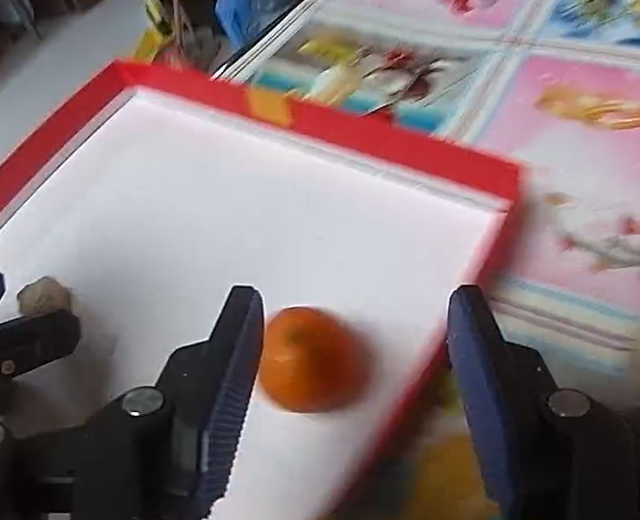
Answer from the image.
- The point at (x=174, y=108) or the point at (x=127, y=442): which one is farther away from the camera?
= point at (x=174, y=108)
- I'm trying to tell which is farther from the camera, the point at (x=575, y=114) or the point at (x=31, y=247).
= point at (x=31, y=247)
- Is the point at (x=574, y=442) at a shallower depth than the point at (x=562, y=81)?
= yes
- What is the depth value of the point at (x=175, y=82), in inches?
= 11.1
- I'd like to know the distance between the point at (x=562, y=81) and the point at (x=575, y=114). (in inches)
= 1.0
